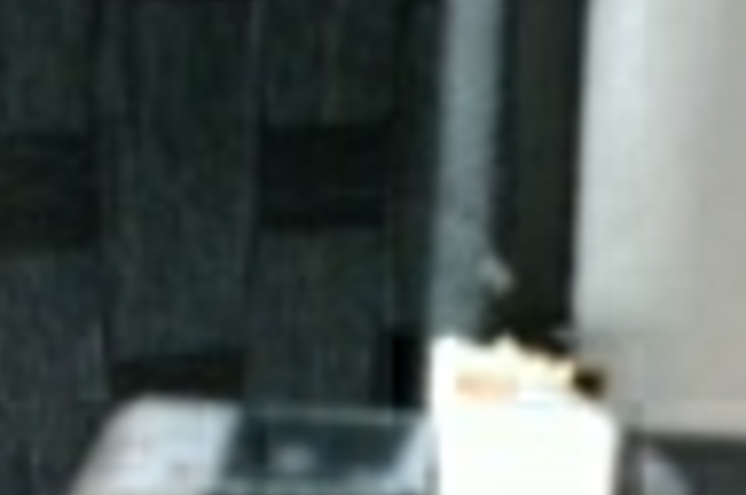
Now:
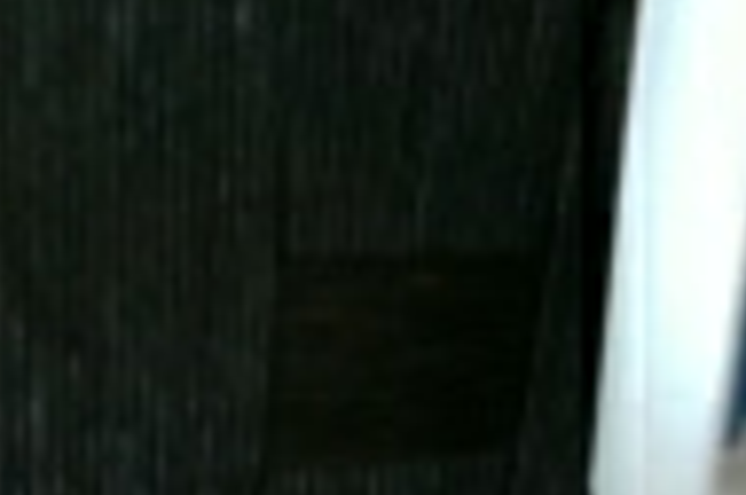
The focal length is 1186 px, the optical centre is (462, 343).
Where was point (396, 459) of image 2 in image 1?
[27, 250]
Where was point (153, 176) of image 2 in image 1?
out of view
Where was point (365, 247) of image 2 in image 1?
out of view
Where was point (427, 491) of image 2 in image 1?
[51, 269]
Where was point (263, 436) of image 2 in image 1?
out of view
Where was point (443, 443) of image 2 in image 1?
[56, 241]
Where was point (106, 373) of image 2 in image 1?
out of view
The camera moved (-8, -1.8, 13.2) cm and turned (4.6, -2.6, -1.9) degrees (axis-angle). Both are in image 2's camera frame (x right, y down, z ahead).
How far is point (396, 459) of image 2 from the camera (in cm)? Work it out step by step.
Same point in image 1: (27, 250)
Lens distortion: small
With the camera's turn undone = (27, 250) rotated by (-4.6, 2.6, 1.9) degrees = (90, 333)
Parallax in x = 90 − 396 = -306 px
Pixels from centre = 90 − 462 = -372 px
Depth = (focal length × move right − pixels from centre × move ahead) / parallax = (1186 × (-8) − (-372) × 13.2) / (-306) = (-9488 − (-4910.4)) / (-306) = -4577.6 / (-306) = 15.0 cm
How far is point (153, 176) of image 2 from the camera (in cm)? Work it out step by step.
Same point in image 1: out of view, so can't triangulate
Depth by eye ≈ 13.0 cm
